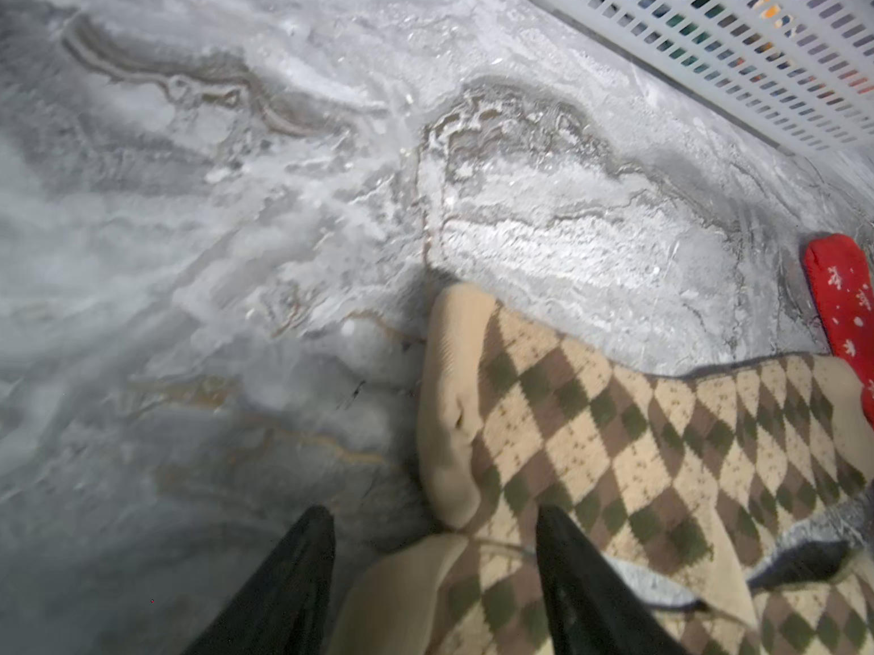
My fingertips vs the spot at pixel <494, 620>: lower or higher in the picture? higher
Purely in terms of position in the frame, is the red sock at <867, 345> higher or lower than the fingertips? higher
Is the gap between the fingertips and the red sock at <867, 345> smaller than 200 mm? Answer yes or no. no
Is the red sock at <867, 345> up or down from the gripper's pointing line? down
